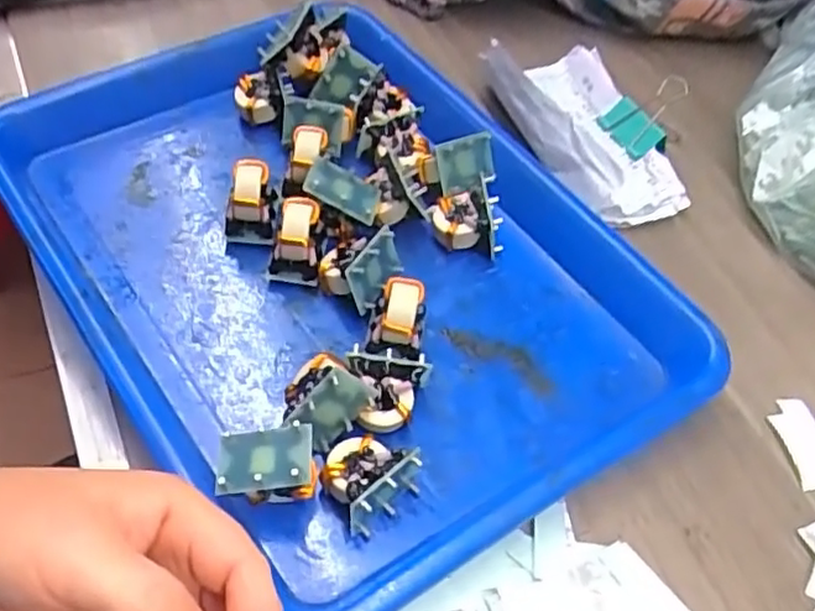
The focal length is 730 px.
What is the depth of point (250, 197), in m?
0.364
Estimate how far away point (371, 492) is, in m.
0.291
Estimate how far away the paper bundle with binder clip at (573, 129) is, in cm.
42.5
